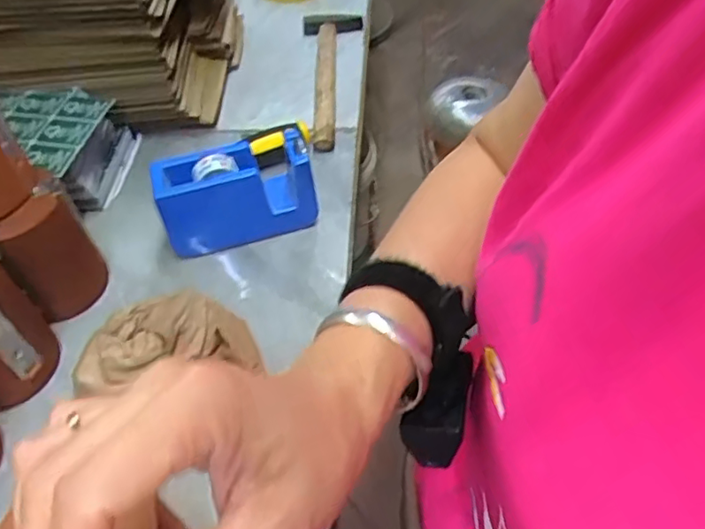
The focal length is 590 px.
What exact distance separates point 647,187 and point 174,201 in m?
0.365

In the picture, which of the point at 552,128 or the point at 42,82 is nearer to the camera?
the point at 552,128

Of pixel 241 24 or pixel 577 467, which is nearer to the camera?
pixel 577 467

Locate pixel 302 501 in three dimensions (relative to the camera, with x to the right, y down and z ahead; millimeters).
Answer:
(-16, 79, 198)

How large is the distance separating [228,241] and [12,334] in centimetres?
17.9

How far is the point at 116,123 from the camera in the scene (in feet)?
1.960

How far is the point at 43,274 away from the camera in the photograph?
462 mm

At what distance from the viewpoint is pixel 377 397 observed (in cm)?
25.0

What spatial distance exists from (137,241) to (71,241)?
0.313 ft

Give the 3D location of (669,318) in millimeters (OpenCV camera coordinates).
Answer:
(102, 17, 189)

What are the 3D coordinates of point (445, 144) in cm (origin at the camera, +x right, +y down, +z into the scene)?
(24.9, -32.1, 158.4)

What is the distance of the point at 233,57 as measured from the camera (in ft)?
2.252

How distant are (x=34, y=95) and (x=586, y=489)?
54.8cm

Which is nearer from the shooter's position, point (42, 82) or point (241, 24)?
point (42, 82)

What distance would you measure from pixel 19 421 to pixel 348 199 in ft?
1.052

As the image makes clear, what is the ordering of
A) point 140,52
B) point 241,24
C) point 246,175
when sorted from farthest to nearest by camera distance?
point 241,24 → point 140,52 → point 246,175

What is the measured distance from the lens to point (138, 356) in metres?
0.425

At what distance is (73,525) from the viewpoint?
0.548 ft

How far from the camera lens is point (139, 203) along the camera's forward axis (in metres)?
0.574

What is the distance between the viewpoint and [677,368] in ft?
0.625

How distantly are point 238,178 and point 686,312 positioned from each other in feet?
1.195

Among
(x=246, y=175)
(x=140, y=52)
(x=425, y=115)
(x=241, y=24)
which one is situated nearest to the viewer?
(x=246, y=175)

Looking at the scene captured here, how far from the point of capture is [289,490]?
19.6cm
